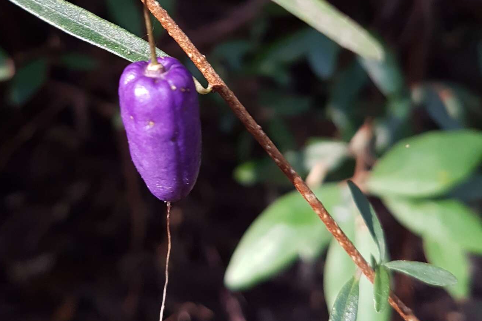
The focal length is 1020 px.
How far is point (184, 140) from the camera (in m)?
0.16
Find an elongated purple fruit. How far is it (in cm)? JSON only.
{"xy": [163, 126], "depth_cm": 16.0}
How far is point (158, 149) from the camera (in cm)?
16.1
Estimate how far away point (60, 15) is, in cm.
17.4
